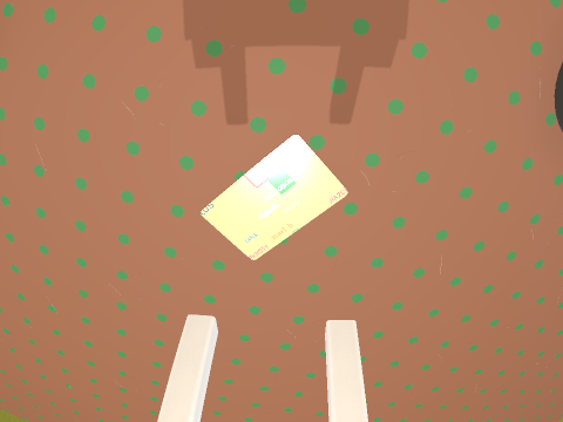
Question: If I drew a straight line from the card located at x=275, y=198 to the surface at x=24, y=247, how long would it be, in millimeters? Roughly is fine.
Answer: 224

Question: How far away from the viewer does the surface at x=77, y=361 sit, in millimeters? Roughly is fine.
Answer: 353

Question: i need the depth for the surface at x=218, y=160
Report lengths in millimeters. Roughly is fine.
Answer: 234

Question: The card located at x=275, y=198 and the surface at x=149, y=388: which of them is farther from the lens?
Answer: surface at x=149, y=388

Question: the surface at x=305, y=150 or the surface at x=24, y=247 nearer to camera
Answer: surface at x=305, y=150

